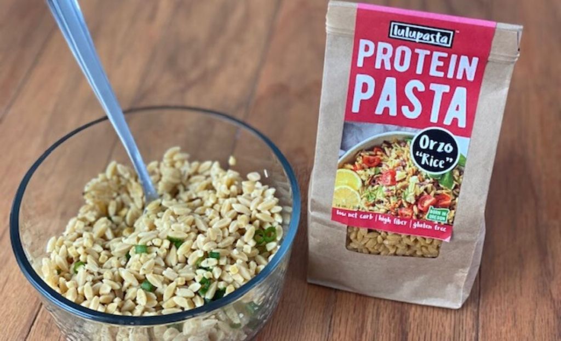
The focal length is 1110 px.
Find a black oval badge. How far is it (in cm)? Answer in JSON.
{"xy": [435, 150], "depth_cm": 71.2}
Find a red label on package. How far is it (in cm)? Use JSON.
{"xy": [410, 119], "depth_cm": 70.9}
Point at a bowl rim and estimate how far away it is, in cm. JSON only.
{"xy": [158, 318], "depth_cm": 69.0}
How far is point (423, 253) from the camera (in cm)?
75.9
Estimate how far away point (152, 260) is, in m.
0.739
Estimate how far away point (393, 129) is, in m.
0.715
